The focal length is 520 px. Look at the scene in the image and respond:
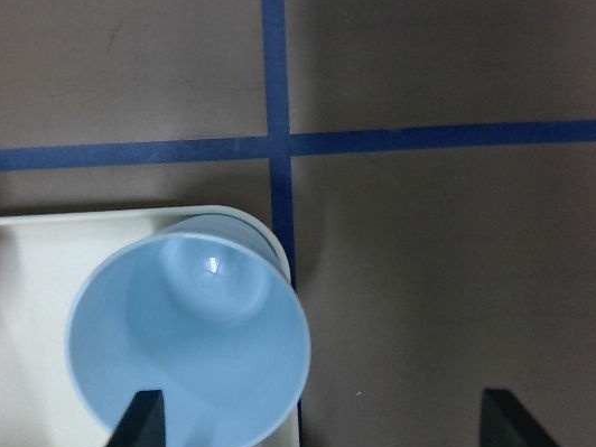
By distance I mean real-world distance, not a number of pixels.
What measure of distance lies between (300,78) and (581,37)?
12.6cm

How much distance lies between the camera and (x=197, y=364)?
22.0 cm

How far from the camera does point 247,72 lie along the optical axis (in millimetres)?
227

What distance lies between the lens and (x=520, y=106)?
0.775 feet

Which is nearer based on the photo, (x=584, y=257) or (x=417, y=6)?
(x=417, y=6)

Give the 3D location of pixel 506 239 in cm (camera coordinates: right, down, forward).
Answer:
(9.9, 0.7, 24.9)

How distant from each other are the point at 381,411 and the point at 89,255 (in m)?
0.163

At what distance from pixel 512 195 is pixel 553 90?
5.0cm

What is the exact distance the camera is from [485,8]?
0.226 metres

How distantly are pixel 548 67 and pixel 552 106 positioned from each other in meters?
0.018

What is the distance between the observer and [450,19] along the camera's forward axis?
0.744 ft

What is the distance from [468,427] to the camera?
0.270 m

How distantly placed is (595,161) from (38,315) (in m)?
0.271

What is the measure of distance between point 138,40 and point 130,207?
7.4 centimetres

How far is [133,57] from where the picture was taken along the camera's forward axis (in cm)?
22.4

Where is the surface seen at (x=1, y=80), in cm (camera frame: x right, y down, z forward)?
(-12.9, -6.3, 22.3)

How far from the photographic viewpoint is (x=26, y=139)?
229 millimetres

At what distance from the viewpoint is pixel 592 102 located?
23.7cm

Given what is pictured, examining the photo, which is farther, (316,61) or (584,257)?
(584,257)

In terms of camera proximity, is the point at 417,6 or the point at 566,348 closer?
the point at 417,6

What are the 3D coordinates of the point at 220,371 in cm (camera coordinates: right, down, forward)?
(-3.2, 6.1, 21.7)
